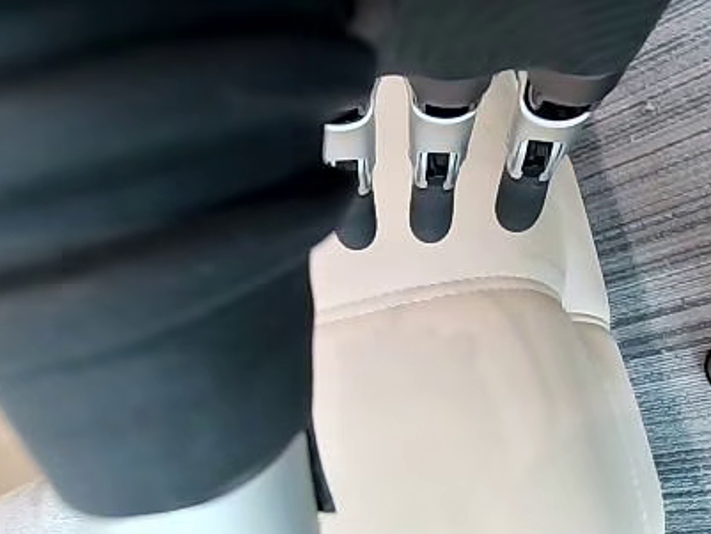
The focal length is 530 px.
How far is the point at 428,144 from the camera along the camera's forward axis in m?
0.154

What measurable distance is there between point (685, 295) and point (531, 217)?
44.3 cm

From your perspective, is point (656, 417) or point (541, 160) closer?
point (541, 160)

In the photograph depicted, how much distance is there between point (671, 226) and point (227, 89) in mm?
591

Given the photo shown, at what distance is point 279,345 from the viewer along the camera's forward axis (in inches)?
2.52

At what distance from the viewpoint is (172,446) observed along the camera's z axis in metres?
0.061

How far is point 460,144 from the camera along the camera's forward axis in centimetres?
15.6

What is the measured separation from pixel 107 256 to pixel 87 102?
1.4cm

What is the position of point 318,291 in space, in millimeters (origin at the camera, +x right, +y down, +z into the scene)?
(-19, 13, 283)

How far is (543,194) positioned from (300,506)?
0.432 ft

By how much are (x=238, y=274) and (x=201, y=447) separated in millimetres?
21

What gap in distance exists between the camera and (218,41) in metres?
0.046

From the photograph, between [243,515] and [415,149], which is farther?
[415,149]

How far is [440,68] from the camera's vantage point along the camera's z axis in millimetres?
84

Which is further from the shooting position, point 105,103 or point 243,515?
point 243,515

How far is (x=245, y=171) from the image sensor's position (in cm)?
5.2

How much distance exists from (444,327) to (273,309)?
0.710ft

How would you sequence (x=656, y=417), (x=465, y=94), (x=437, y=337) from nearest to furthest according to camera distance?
1. (x=465, y=94)
2. (x=437, y=337)
3. (x=656, y=417)

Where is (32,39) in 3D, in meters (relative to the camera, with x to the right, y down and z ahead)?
(-0.023, -0.017, 0.041)

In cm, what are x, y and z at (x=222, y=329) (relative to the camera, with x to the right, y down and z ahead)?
(-1.4, 0.7, 5.8)

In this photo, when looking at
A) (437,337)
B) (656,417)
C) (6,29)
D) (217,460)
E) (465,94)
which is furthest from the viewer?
(656,417)

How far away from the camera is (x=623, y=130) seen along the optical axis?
56.9 cm

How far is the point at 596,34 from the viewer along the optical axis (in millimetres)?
78
